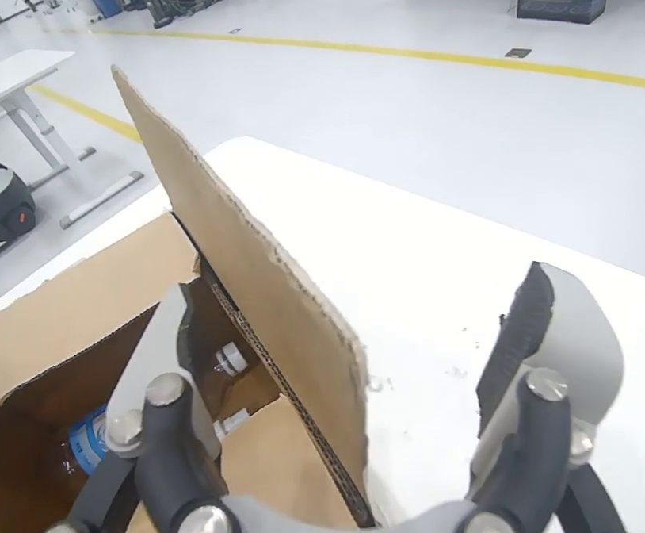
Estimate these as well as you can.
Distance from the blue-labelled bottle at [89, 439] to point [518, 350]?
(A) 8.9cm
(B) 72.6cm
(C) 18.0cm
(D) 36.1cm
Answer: (D) 36.1cm
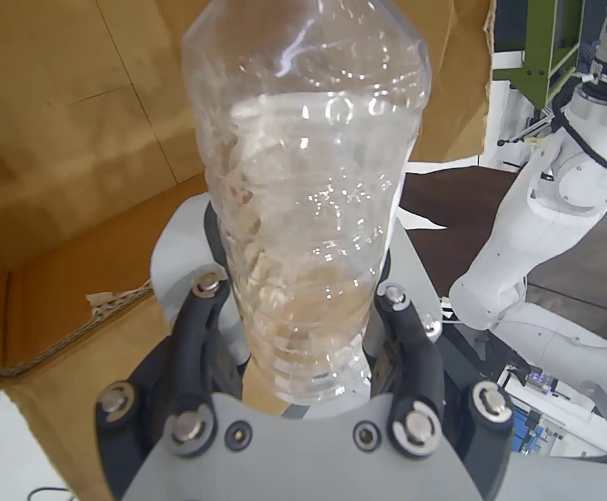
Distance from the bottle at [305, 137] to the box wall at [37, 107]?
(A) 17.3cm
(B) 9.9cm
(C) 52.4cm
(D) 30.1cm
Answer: (D) 30.1cm
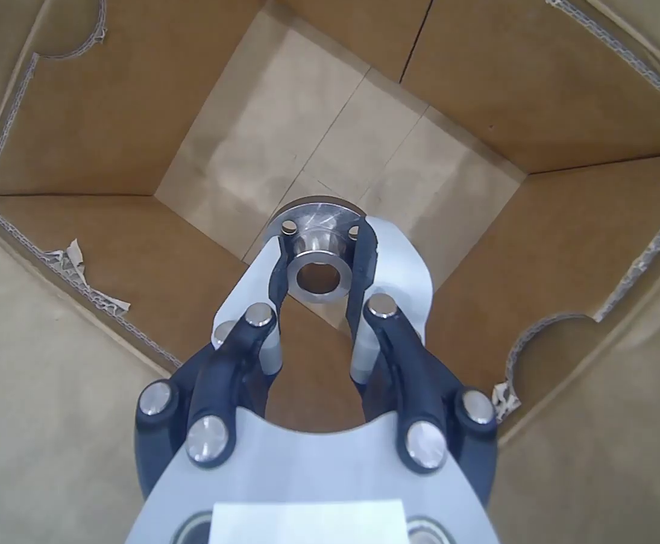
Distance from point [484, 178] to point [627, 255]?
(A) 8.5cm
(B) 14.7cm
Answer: (B) 14.7cm
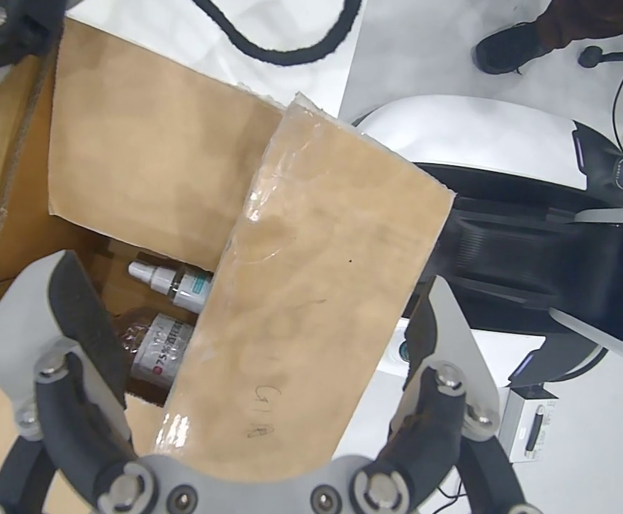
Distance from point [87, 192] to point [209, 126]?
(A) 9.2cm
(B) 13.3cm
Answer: (A) 9.2cm
